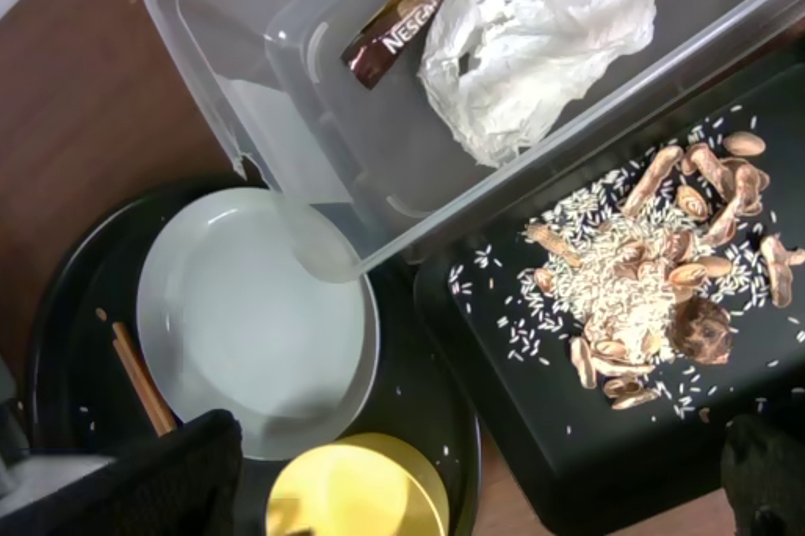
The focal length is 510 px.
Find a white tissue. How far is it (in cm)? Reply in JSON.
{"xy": [541, 35], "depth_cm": 26.7}
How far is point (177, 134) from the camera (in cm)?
37.1
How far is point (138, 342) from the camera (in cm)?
38.5
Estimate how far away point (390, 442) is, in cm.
33.4
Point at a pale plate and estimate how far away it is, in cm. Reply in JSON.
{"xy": [259, 334], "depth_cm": 36.1}
